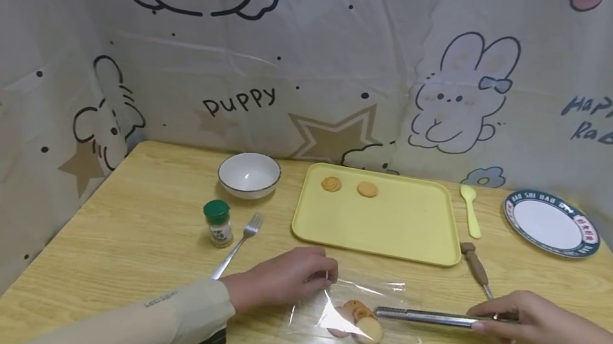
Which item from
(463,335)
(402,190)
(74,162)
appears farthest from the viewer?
(402,190)

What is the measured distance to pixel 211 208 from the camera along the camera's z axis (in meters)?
0.477

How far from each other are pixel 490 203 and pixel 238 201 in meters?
0.526

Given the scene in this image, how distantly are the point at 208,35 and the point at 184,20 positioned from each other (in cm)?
4.0

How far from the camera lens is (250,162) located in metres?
0.611

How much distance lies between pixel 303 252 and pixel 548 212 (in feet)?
1.807

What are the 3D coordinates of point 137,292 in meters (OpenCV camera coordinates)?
(-0.243, 0.194, 0.462)

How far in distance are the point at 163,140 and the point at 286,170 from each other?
0.933ft

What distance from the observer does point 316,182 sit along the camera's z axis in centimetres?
65.6

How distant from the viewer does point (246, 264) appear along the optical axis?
1.670 feet

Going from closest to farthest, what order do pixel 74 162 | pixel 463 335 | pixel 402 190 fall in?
pixel 463 335 < pixel 74 162 < pixel 402 190

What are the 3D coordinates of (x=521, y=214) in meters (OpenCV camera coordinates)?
(0.441, 0.098, 0.634)

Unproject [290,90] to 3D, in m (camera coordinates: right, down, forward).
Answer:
(-0.029, -0.160, 0.567)

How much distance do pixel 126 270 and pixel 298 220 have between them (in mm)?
284

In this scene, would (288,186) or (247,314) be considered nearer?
(247,314)

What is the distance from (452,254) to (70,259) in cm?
62.4

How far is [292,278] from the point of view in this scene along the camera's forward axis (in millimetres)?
395

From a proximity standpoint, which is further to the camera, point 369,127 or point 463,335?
point 369,127

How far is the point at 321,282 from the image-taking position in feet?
1.437

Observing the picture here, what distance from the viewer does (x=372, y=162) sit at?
0.691 m

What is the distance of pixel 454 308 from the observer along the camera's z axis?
47.6 centimetres

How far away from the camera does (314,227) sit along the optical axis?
57.1 cm

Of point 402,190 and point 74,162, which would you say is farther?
point 402,190
